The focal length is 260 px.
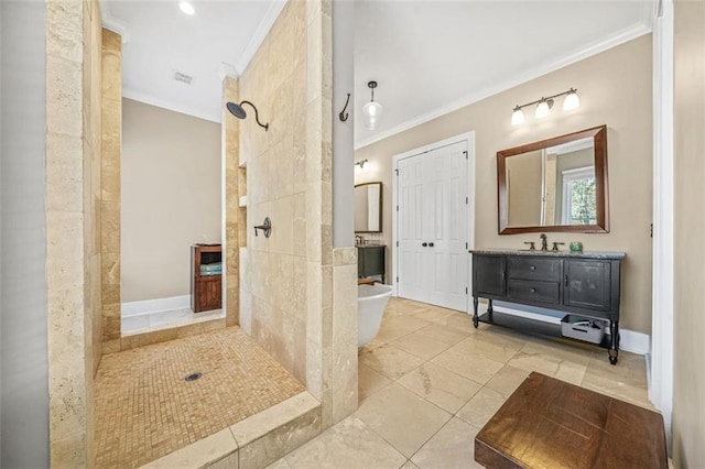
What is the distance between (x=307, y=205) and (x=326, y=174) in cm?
21

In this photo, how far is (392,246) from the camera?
4.25 metres

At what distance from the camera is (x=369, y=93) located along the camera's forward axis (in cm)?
317

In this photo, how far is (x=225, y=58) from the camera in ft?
8.26

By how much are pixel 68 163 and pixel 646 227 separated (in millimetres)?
3579

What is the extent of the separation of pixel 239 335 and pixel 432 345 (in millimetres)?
1754

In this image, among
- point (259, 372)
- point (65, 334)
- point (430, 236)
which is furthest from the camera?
point (430, 236)

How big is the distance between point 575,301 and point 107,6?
14.1ft

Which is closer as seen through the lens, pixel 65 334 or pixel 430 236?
pixel 65 334

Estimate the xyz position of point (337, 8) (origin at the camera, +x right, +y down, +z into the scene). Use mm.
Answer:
(-82, -1242, 1430)

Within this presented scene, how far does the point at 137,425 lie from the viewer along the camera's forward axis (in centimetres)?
124

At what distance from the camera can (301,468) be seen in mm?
1133

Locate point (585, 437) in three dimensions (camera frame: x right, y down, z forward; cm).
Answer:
(68, 59, 76)

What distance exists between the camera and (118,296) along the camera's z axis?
2.10 metres

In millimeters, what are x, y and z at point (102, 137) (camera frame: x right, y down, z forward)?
(-1965, -768, 2053)

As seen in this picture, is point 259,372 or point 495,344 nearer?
point 259,372

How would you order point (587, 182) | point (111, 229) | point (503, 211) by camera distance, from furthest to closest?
point (503, 211) → point (587, 182) → point (111, 229)

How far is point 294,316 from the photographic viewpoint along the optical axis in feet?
5.30

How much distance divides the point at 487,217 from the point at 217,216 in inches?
142

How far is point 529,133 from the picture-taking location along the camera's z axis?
2814mm

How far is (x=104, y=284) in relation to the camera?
2.03 metres

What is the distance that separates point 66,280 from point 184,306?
3132 millimetres

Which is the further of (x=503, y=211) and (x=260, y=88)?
(x=503, y=211)
